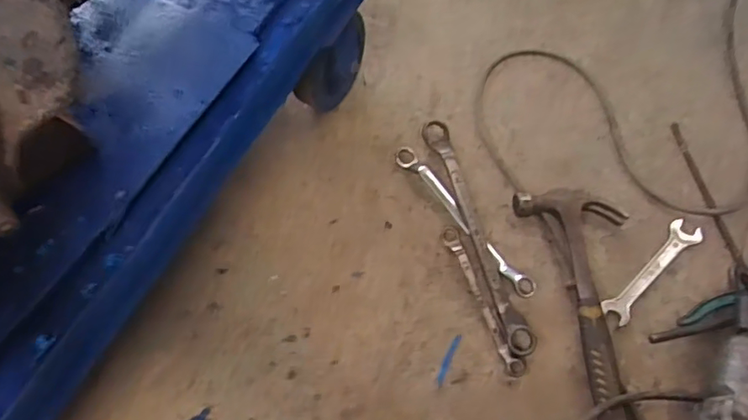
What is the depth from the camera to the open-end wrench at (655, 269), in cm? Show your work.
Edges: (701, 229), (618, 322)
Real span across the view ≈ 15.2 cm
Apparent span = √((701 - 618)² + (322 - 229)²) = 125 px
Focal length ≈ 570 px
Distance = focal length · real span / apparent span = 570 · 15.2 / 125 = 69.3 cm
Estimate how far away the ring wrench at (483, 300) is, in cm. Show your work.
Edges: (447, 227), (520, 377)
Real span across the view ≈ 20.0 cm
Apparent span = √((520 - 447)² + (377 - 227)²) = 167 px
Distance = focal length · real span / apparent span = 570 · 20.0 / 167 = 68.3 cm
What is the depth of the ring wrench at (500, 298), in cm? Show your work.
Edges: (430, 121), (527, 356)
Real span across the view ≈ 31.9 cm
Apparent span = √((527 - 430)² + (356 - 121)²) = 254 px
Distance = focal length · real span / apparent span = 570 · 31.9 / 254 = 71.6 cm
